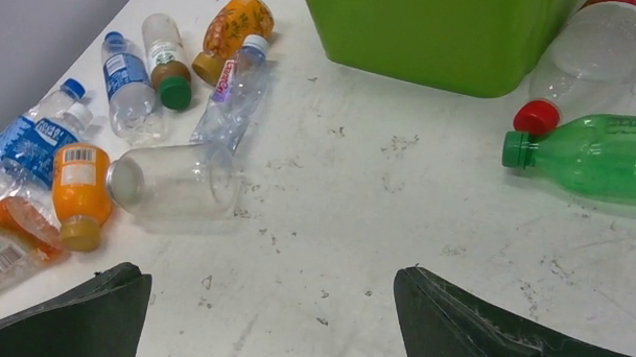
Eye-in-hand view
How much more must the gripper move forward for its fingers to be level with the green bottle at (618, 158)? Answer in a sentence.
For the fingertips to be even with the green bottle at (618, 158), the arm must advance 16 centimetres.

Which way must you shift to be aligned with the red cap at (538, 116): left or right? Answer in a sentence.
With respect to the fingers, the red cap at (538, 116) is located on the right.

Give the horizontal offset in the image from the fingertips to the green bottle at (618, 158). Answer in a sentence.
To be in line with the green bottle at (618, 158), the fingertips should slide 25 centimetres to the right.

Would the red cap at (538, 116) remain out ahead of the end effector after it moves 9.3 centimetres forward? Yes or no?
yes

